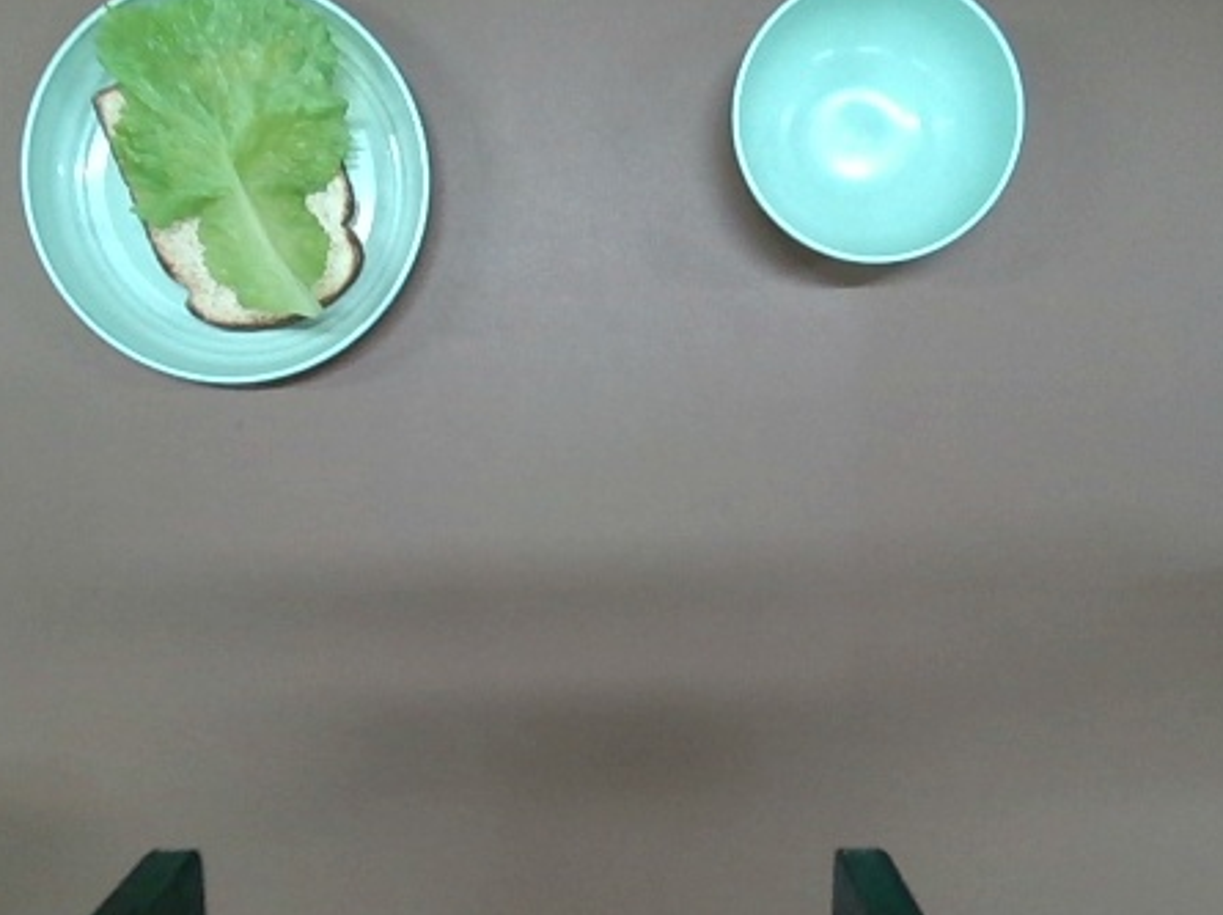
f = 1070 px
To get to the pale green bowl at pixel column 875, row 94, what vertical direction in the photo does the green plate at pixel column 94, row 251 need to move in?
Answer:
up
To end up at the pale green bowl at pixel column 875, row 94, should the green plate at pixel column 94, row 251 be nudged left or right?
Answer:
right
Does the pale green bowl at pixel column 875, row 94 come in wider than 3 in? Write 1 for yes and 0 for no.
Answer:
1
